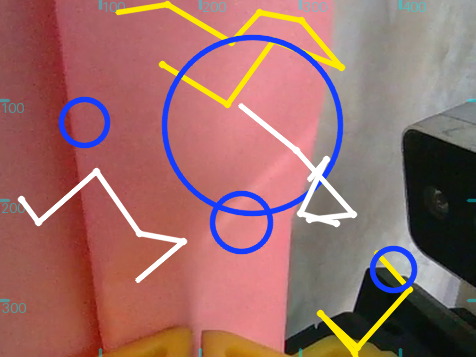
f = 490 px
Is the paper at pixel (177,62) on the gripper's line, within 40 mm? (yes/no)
no
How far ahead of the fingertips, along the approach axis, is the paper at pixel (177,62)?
~14 mm
